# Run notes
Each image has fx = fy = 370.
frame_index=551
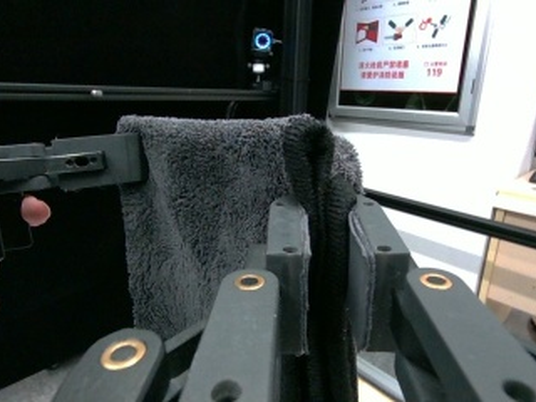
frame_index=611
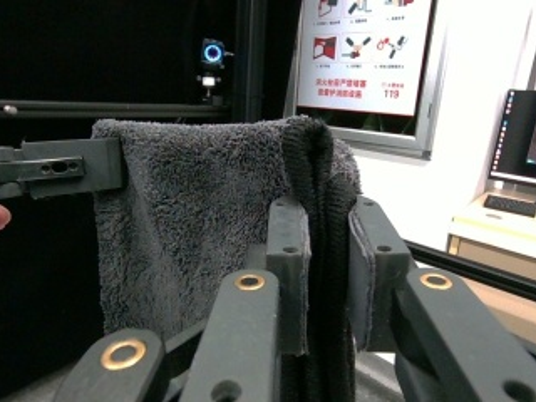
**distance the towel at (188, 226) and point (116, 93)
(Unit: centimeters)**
107.8 centimetres

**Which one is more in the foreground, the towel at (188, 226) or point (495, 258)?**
The towel at (188, 226)

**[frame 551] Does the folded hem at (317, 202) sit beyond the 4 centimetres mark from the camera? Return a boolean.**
True

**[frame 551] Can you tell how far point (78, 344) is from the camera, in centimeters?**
132.4 centimetres

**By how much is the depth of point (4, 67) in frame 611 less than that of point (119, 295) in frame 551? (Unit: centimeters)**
46.2 centimetres

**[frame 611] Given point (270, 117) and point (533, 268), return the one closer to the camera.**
Point (533, 268)

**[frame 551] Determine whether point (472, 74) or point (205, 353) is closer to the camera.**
Point (205, 353)

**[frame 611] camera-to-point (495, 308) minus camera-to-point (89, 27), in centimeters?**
15.5 centimetres

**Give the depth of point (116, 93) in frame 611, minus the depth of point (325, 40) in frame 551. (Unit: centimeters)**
-23.1 centimetres

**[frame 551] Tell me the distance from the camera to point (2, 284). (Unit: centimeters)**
111.0 centimetres

